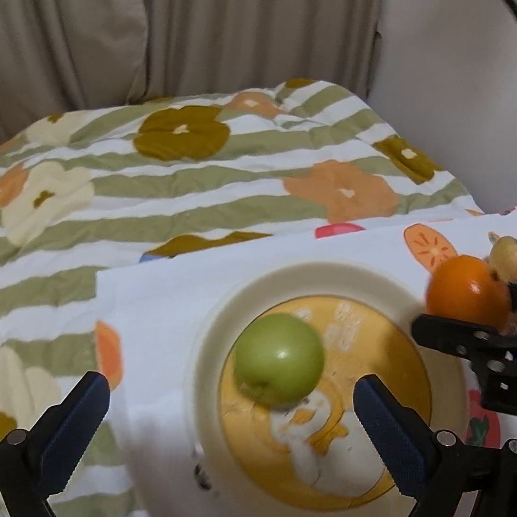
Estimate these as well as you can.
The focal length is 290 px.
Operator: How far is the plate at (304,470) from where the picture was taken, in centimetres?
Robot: 15.5 centimeters
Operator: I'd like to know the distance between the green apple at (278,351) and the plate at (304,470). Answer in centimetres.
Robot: 8.2 centimeters
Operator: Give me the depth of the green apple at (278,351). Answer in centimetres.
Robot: 15.4 centimeters
